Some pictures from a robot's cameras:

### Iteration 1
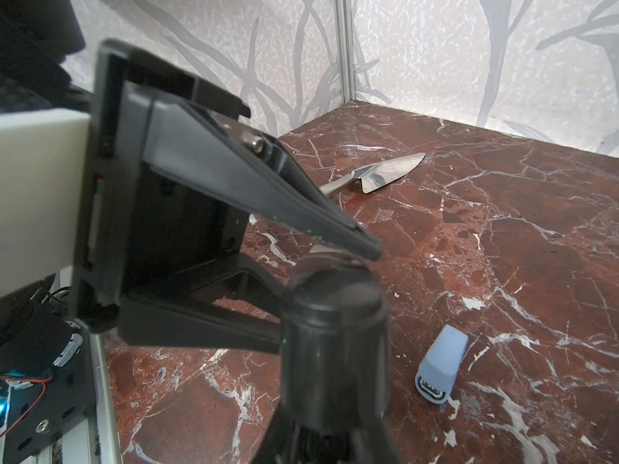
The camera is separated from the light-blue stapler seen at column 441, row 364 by 20.2 centimetres.
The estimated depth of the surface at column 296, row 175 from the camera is 11.8 centimetres.
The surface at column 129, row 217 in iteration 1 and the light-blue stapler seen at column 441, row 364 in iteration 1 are 22.5 centimetres apart.
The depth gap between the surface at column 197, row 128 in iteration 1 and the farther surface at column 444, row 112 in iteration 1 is 52.1 centimetres.

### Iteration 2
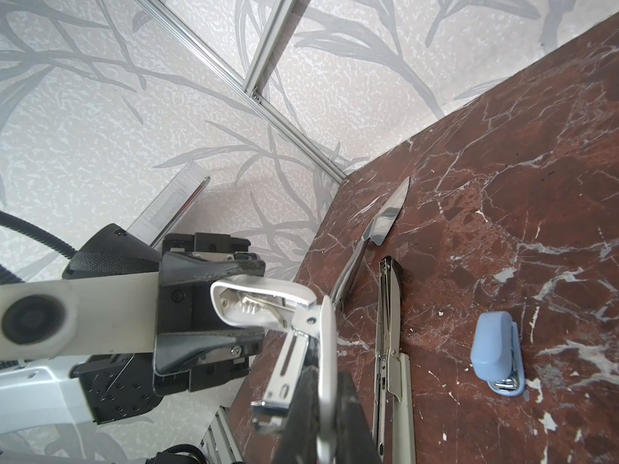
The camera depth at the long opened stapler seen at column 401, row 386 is 28.4 centimetres.
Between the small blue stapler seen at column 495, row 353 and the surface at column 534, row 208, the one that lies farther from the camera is the surface at column 534, row 208.

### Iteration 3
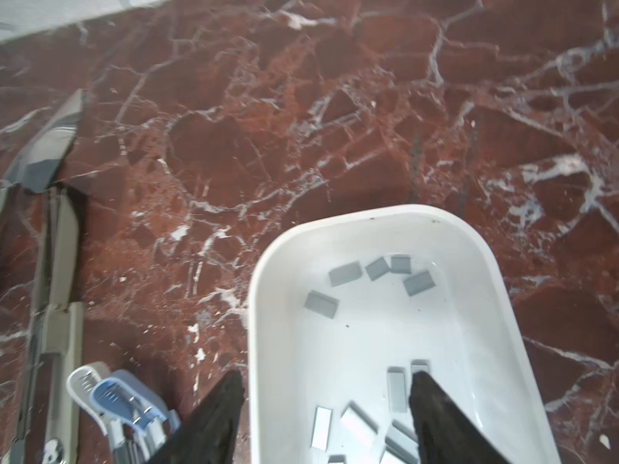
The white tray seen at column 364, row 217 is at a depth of 18.4 centimetres.
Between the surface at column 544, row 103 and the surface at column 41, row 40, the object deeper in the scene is the surface at column 41, row 40.
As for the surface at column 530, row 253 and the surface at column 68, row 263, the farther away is the surface at column 68, row 263.

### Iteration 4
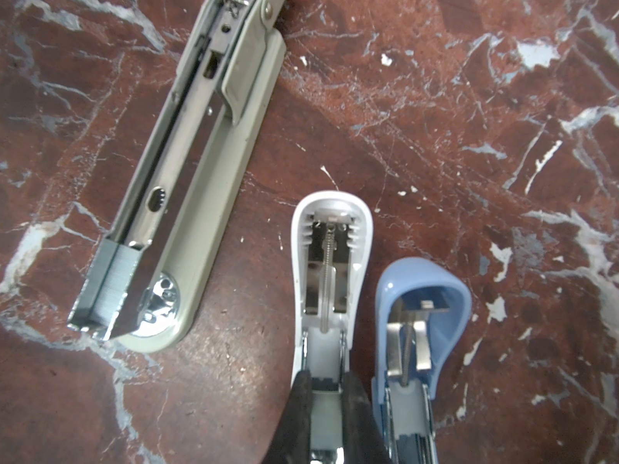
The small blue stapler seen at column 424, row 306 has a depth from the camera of 7.5 centimetres.
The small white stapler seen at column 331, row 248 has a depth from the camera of 9.7 centimetres.
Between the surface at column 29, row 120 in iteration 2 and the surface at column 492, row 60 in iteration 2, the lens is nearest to the surface at column 492, row 60 in iteration 2.
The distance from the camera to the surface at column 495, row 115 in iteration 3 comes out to 24.8 centimetres.
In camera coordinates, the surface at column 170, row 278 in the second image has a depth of 16.4 centimetres.
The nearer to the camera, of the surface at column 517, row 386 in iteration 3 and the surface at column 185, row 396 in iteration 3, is the surface at column 517, row 386 in iteration 3.
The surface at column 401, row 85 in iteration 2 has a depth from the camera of 58.7 centimetres.
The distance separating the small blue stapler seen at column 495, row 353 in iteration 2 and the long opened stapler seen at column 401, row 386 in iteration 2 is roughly 11.9 centimetres.
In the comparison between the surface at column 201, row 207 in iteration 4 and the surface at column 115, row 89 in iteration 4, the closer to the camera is the surface at column 201, row 207 in iteration 4.
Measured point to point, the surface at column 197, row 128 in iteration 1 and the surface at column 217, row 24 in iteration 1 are 61.8 centimetres apart.
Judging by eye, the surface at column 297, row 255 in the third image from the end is 83.1 centimetres from the camera.
